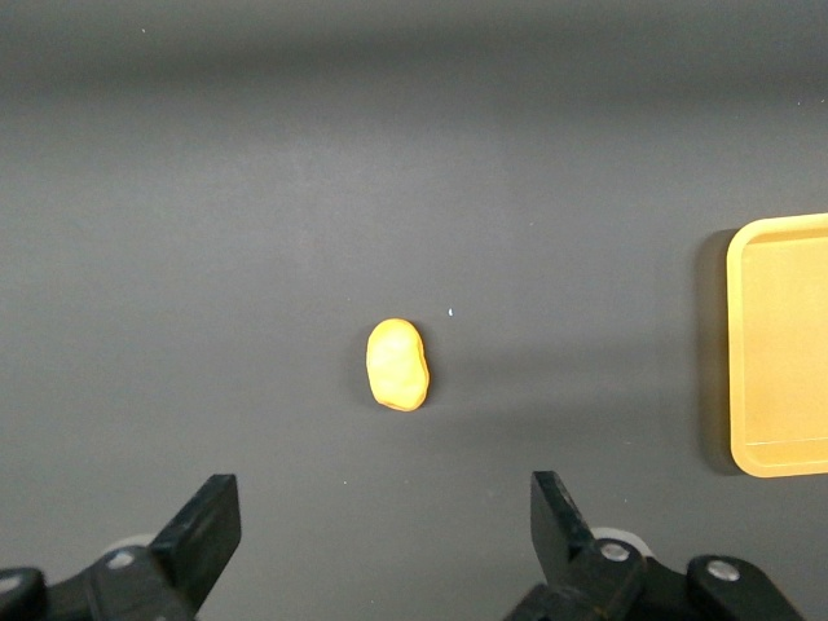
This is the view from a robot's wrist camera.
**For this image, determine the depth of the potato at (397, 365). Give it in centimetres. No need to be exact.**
48 cm

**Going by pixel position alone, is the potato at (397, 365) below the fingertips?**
no

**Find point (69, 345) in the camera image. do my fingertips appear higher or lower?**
lower

